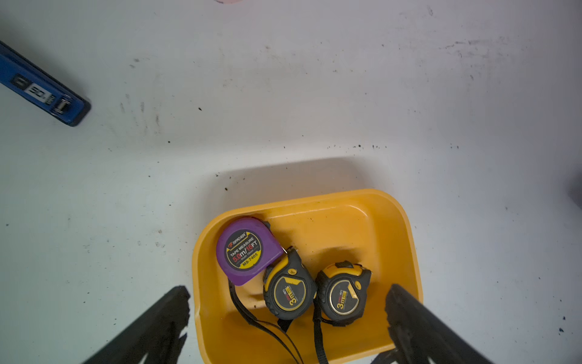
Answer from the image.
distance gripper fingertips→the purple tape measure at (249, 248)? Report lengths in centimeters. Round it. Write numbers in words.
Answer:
sixteen centimetres
